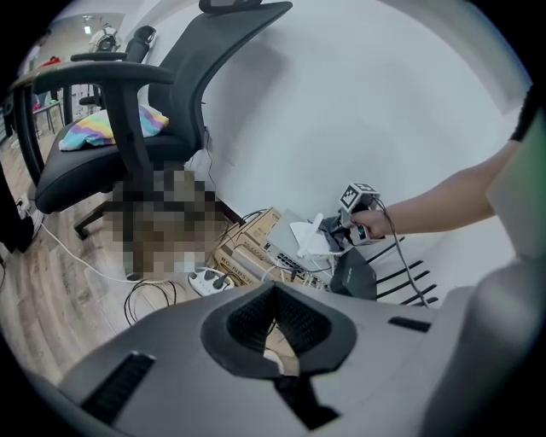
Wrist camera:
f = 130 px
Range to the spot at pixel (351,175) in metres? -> approx. 0.408m
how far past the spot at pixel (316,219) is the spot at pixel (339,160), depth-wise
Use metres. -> approx. 0.097m
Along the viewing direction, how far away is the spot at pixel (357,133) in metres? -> approx. 0.336m
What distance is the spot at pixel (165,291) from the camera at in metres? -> approx. 0.392m
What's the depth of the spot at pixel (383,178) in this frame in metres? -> approx. 0.357m
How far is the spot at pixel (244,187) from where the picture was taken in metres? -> approx. 0.636m
